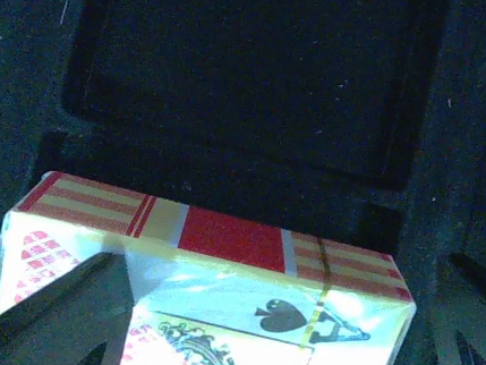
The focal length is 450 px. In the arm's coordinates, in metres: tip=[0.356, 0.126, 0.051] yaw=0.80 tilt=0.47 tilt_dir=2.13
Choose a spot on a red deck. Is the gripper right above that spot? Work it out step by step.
Red deck: at (235, 246)
Going straight down, the gripper lands at: (279, 278)
Error right in the picture ≈ -0.010 m
Error up in the picture ≈ 0.006 m
Picture right, in the arm's axes = (cos(yaw), sin(yaw)) = (cos(0.80), sin(0.80)) = (0.697, 0.717)
Picture up, in the arm's axes = (-sin(yaw), cos(yaw)) = (-0.717, 0.697)
Move = error right * picture right + error up * picture up = -0.010 * (0.697, 0.717) + 0.006 * (-0.717, 0.697) = (-0.011, -0.003) m
Goal = tip + move = (0.356, 0.126) + (-0.011, -0.003) = (0.345, 0.123) m
Length of the move = sqrt((-0.011)^2 + (-0.003)^2) = 0.011 m
Lined up (within 0.02 m)? 0.011 < 0.02, so yes
